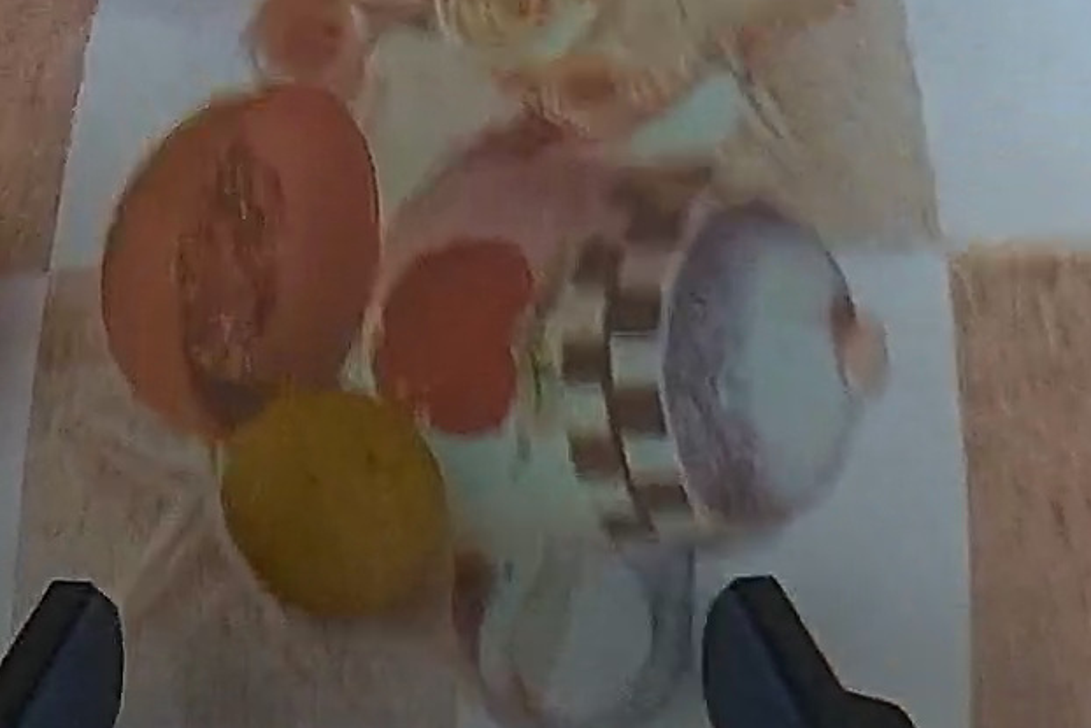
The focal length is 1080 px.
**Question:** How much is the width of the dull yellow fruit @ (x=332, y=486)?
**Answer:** about 25 millimeters

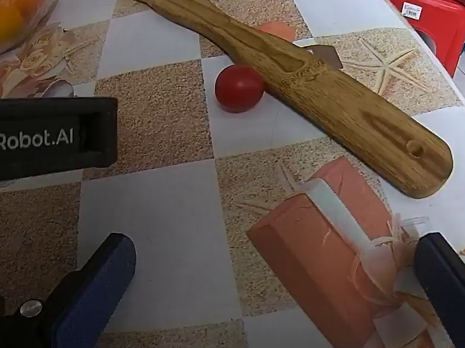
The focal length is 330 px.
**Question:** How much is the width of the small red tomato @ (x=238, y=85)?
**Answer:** about 22 millimeters

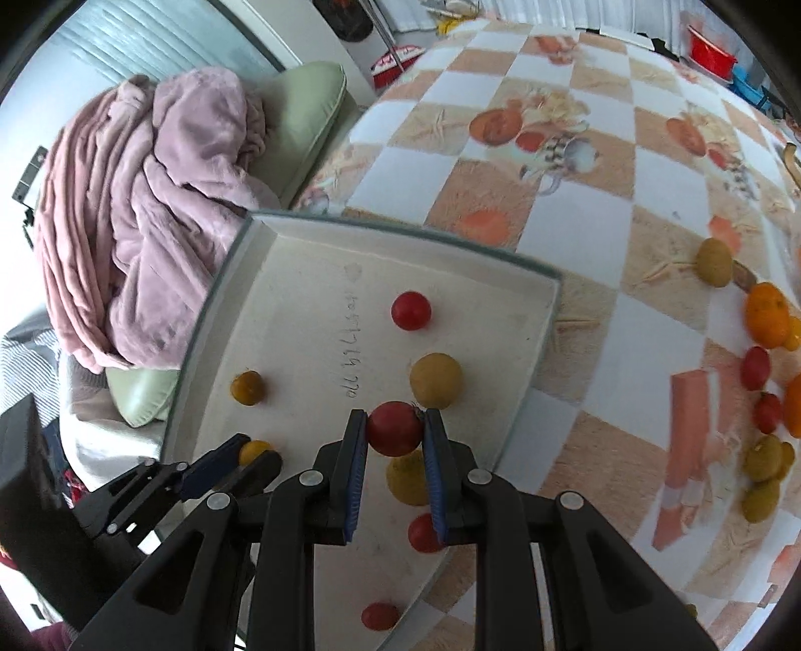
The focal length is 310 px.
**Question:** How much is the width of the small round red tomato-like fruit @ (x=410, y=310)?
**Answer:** about 20 millimeters

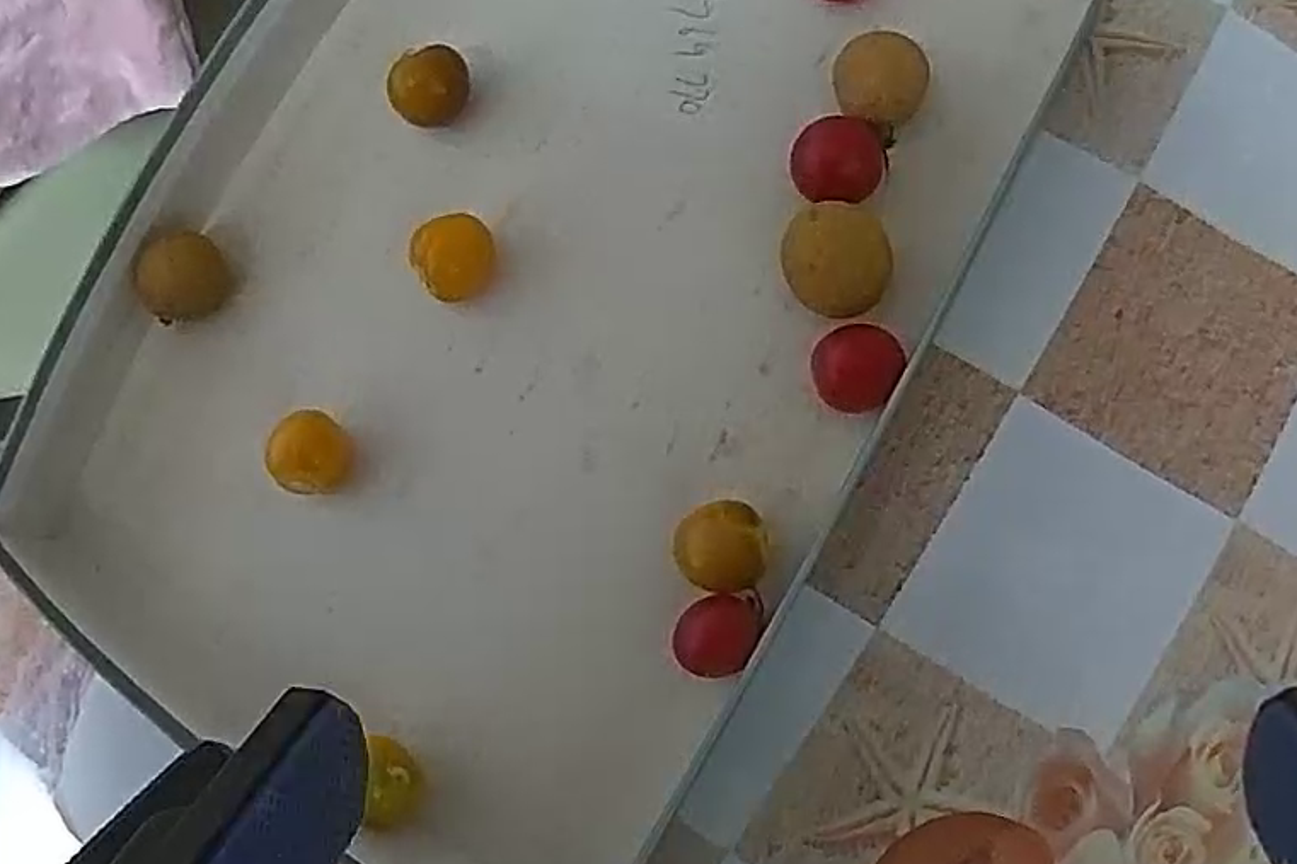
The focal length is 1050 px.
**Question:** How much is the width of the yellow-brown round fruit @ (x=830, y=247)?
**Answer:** about 25 millimeters

